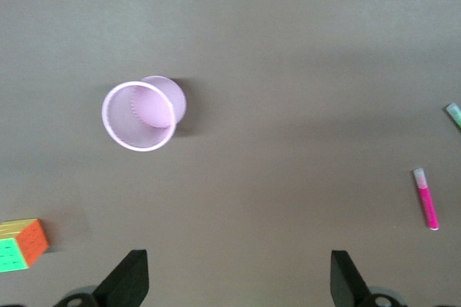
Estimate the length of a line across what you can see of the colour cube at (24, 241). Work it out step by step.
Actual size ≈ 8.0 cm
Endpoints: (24, 220), (24, 268)
Size in the image = 268 - 220 = 48 px
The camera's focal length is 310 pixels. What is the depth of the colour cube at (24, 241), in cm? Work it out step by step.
Depth = focal length * actual size / size in the image = 310 * 8.0 / 48 = 51.7 cm
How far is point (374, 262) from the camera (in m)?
0.604
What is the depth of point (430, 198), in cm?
55.3
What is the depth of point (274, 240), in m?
0.574
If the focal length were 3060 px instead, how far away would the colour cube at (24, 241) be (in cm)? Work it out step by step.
Depth = focal length * actual size / size in the image = 3060 * 8.0 / 48 = 510.0 cm
